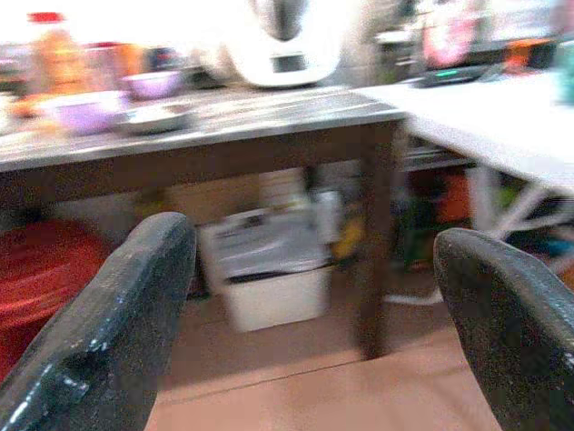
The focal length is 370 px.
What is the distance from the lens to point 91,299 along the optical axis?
0.208ft

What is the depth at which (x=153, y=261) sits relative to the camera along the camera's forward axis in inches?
2.88

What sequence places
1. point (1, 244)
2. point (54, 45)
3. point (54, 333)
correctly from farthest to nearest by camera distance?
point (54, 45) > point (1, 244) > point (54, 333)

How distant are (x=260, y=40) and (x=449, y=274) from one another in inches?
41.47

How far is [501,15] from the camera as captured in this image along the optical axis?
0.992m

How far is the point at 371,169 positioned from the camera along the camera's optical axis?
785mm

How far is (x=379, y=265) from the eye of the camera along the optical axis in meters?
0.902

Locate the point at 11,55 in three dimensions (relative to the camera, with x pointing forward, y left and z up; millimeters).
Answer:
(1047, 779, 453)

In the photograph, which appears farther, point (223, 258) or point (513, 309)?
point (223, 258)

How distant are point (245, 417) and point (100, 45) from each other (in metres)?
1.107

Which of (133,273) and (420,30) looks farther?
(420,30)

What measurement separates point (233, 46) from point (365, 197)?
1.824 ft

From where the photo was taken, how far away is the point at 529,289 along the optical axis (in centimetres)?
6.7

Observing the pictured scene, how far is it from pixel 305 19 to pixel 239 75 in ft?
0.949

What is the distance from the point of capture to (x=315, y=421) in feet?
2.935

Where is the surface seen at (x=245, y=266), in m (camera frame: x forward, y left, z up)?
(1.058, 0.118, -0.147)

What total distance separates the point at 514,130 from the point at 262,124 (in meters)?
0.411

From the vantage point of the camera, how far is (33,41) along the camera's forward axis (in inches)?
40.65

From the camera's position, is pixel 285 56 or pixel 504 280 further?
pixel 285 56

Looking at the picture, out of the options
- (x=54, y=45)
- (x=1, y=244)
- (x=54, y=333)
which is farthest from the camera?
(x=54, y=45)

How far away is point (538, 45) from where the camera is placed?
0.952 metres

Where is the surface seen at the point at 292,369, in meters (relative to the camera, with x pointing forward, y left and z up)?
(1.036, -0.017, -0.433)

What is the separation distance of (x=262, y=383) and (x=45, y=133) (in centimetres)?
80.4
